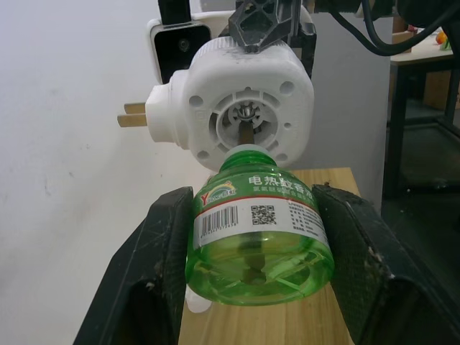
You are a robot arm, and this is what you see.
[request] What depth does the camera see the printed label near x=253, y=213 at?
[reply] Around 7.1 cm.
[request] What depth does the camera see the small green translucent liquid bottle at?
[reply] Around 6.8 cm.
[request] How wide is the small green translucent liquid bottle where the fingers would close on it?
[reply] Around 3.6 cm.
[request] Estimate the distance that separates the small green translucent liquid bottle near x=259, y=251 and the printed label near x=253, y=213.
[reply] Around 0.9 cm.
